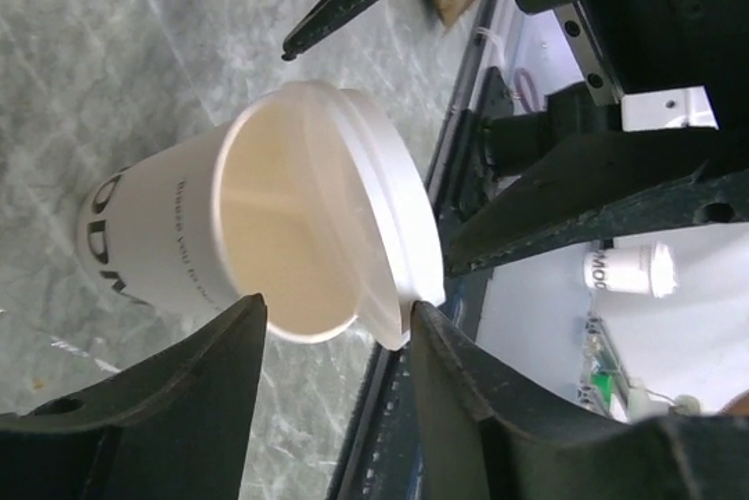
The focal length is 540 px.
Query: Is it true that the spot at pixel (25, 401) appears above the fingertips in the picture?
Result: No.
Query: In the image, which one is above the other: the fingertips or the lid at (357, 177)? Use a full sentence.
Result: The lid at (357, 177) appears above the fingertips in the image.
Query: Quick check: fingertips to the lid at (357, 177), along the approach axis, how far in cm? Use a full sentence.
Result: Depth-wise, along the approach, the lid at (357, 177) lies in front of the fingers by 2.0 cm.
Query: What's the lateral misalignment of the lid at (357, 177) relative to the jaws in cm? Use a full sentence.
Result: Taken left-right from the claw, the lid at (357, 177) is located 0.6 cm to the right.
